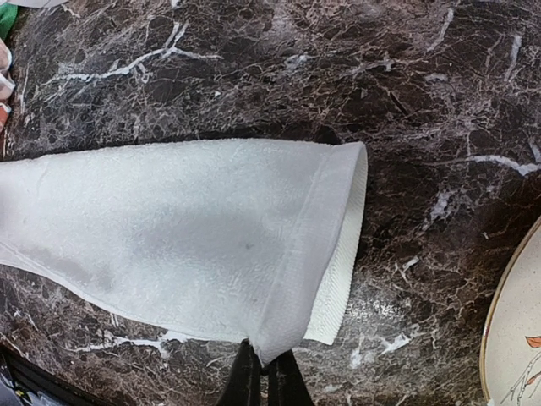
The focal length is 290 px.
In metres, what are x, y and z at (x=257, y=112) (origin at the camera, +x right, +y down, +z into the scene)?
(-0.003, -0.057, 0.176)

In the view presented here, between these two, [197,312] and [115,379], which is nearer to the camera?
[197,312]

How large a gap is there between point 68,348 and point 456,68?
0.442 m

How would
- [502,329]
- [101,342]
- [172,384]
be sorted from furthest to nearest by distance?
[101,342] > [172,384] > [502,329]

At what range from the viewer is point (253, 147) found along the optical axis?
0.166m

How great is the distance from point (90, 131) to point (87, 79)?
0.054 metres

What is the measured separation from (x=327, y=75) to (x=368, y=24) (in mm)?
46

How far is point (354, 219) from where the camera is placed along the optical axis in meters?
0.158

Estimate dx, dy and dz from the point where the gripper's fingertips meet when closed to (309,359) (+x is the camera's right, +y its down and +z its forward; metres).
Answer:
(0.032, 0.054, 0.082)

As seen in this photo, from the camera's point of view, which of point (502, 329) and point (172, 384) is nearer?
point (502, 329)

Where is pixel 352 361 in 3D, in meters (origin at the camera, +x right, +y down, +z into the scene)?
(0.060, 0.105, 0.167)

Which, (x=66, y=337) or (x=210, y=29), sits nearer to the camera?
(x=210, y=29)

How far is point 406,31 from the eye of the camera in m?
0.145

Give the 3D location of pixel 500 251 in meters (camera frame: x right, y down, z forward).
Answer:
(0.148, 0.030, 0.137)

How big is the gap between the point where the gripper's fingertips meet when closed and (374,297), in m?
0.097

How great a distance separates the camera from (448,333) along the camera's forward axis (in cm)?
14.9

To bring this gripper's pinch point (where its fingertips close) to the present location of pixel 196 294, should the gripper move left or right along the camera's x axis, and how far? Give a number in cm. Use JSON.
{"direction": "left", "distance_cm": 4.6}

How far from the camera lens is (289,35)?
0.166 m

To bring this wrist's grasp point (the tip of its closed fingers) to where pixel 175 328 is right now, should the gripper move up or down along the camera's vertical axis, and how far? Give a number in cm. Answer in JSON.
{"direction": "down", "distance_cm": 4.2}

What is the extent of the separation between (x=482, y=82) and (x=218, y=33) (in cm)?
18.0

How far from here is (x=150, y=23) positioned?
195 mm

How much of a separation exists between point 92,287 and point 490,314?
0.966 feet

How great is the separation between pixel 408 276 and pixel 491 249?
2.29 inches

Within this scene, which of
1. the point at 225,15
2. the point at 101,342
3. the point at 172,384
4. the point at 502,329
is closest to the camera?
the point at 502,329

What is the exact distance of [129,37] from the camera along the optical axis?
0.202 meters

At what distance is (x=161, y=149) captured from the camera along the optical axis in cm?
18.6

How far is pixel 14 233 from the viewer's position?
251mm
